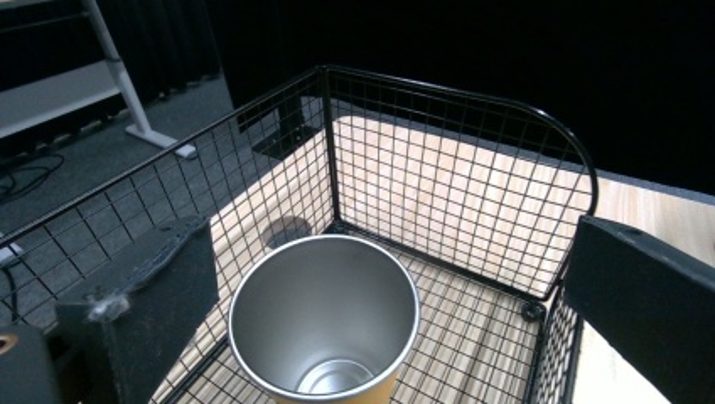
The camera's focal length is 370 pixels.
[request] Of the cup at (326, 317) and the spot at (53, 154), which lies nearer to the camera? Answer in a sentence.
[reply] The closer one is the cup at (326, 317).
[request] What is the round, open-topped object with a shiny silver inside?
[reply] It is a metal cup or tumbler.
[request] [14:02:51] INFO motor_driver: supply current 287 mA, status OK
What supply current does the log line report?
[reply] 287 mA
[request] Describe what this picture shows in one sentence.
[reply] A metal cup stands in a black wire basket on a light wooden table, with dark gripper fingers on either side.
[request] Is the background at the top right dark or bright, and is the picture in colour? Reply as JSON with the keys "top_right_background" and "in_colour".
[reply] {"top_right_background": "dark", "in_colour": true}
